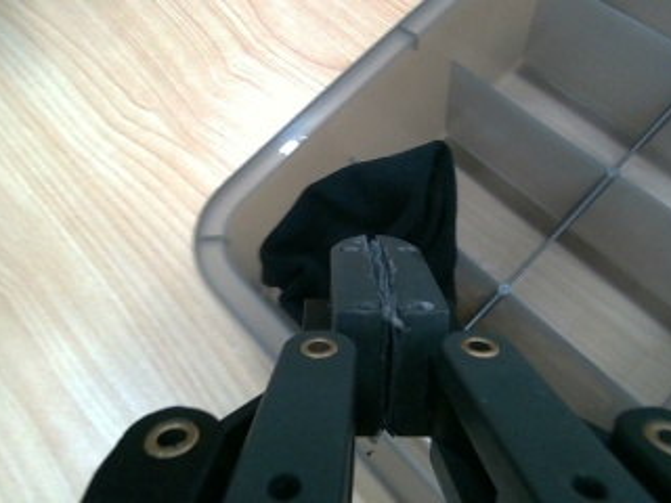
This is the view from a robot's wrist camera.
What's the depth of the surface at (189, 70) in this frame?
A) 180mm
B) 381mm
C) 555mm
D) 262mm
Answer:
D)
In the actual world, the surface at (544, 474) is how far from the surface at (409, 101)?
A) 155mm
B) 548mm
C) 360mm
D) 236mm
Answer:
A)
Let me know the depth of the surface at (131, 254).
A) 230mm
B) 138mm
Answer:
A)
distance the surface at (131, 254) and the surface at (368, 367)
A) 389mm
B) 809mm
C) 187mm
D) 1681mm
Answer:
C)
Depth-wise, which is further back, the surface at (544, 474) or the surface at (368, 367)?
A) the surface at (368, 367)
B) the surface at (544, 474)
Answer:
A)
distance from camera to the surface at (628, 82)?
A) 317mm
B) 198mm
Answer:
B)
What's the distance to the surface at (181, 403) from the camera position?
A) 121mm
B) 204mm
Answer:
B)
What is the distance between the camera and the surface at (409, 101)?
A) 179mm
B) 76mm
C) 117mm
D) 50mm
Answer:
A)
